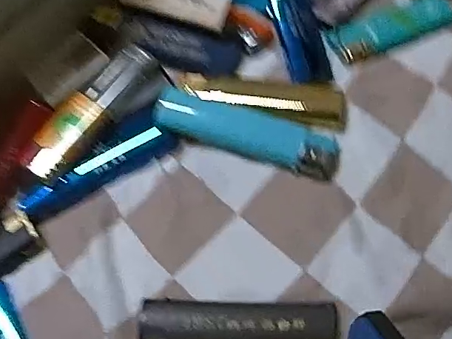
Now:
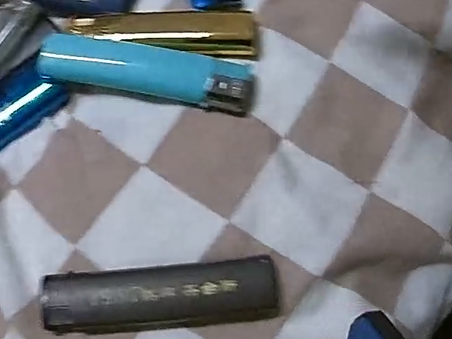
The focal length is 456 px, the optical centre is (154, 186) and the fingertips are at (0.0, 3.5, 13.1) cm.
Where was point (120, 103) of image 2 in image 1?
[222, 157]
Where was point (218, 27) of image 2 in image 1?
[311, 100]
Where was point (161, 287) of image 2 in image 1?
[243, 319]
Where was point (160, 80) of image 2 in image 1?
[260, 142]
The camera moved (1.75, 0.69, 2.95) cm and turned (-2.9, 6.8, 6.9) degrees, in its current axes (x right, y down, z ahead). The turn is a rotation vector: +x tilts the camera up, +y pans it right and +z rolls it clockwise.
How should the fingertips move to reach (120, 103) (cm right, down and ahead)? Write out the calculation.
In image 1: (222, 157)
Lens distortion: small
Corrected for the turn = (222, 157) rotated by (2.9, -6.8, -6.9) degrees = (162, 129)
Disparity in x = 162 - 120 = 42 px
Pixels from centre = 162 - 154 = 8 px
Depth = (focal length * move right - pixels from centre * move ahead) / disparity = (456 * 1.75 - 8 * 2.95) / 42 = (798 - 23.6) / 42 = 774.4 / 42 = 18.4 cm
Right of the camera = (x - centre x) * depth / focal length = (120 - 154) * 18.4 / 456 = -1.4 cm
Down from the camera = (y - centre y) * depth / focal length = (103 - 186) * 18.4 / 456 = -3.3 cm
Offset = (right, down, depth) - fingertips = (-1.4, -3.3, 18.4) - (0.0, 3.5, 13.1) = (-1.4, -6.8, 5.3) cm
If I closed now, would that point be between the fingertips? no
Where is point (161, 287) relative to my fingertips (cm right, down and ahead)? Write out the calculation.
In image 1: (243, 319)
Lens distortion: too large to triangulate
Depth by eye: about 14.7 cm
Right of the camera = (x - centre x) * depth / focal length = (161 - 154) * 14.7 / 456 = 0.2 cm
Down from the camera = (y - centre y) * depth / focal length = (287 - 186) * 14.7 / 456 = 3.3 cm
Offset = (right, down, depth) - fingertips = (0.2, 3.3, 14.7) - (0.0, 3.5, 13.1) = (0.2, -0.2, 1.6) cm
If I closed now, would that point be between the fingertips? no
